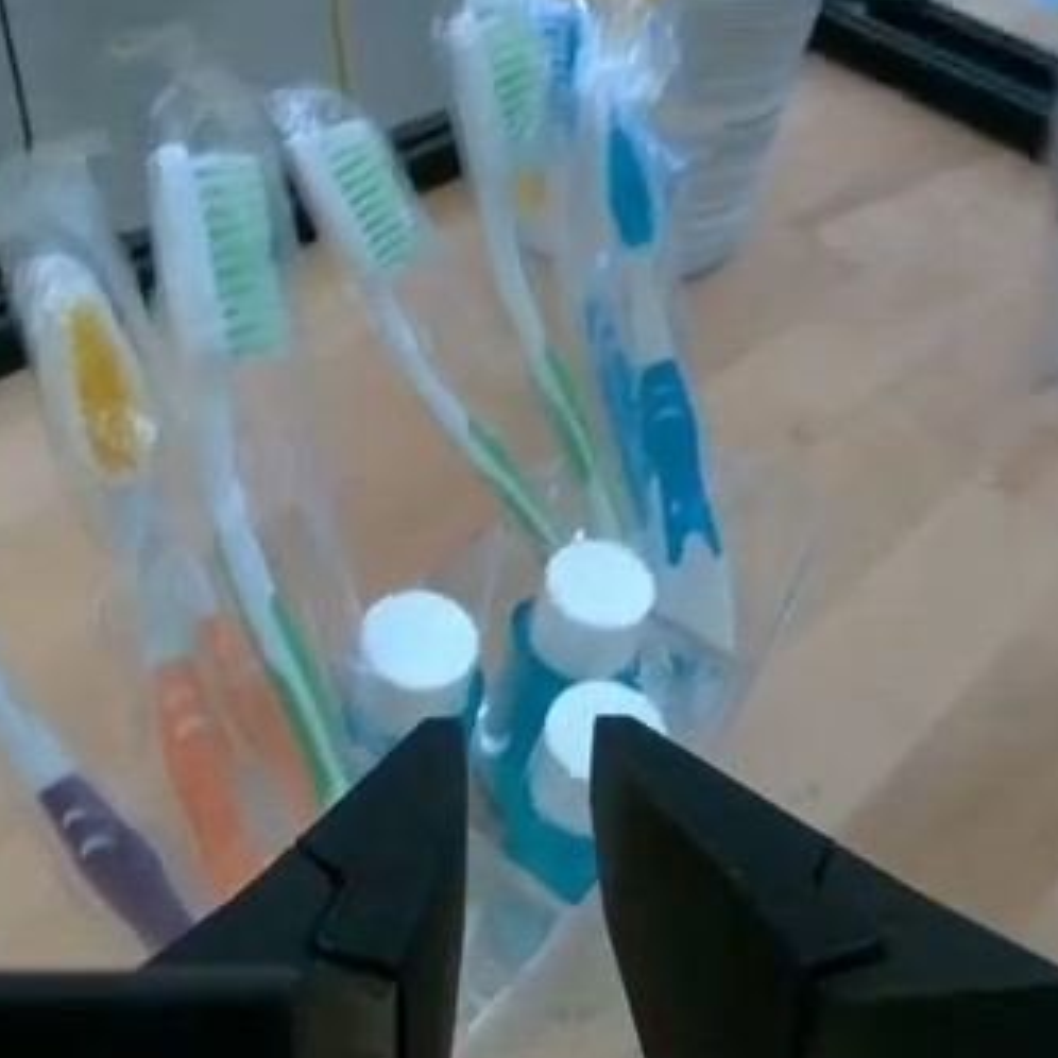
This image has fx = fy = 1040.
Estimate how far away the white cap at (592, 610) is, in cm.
20.4
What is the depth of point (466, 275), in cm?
42.1
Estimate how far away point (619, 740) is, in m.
0.098
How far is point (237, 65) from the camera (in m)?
2.211
